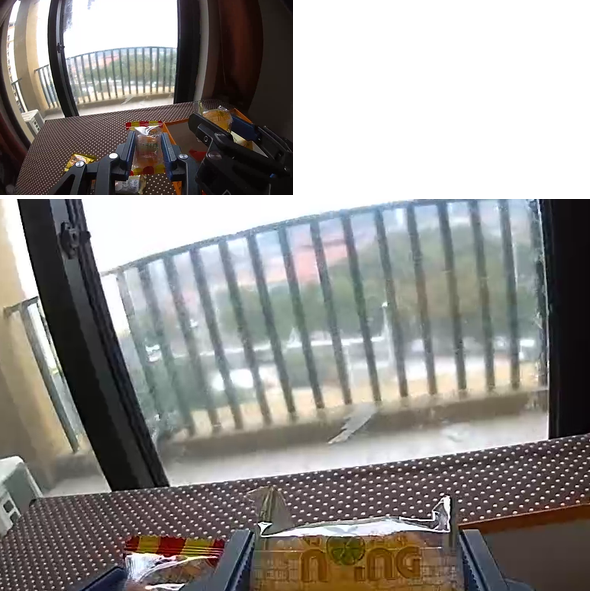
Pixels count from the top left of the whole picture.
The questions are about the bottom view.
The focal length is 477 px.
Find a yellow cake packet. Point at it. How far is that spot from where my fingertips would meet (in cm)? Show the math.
Where the fingertips would meet: pixel (367, 556), depth ≈ 12.9 cm
Yellow cake packet: pixel (355, 580), depth ≈ 10.8 cm
Forward = object depth - fingertip depth = 10.8 - 12.9 = -2.1 cm
Right of the fingertips ≈ -0.3 cm
Down from the fingertips ≈ 0.0 cm
Straight-line distance = √(forward² + right² + down²) = √((-2.1)² + (-0.3)² + 0.0²) = 2.1 cm
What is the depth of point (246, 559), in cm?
10.6
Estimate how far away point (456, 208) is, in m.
0.63
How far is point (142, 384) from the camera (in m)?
0.74
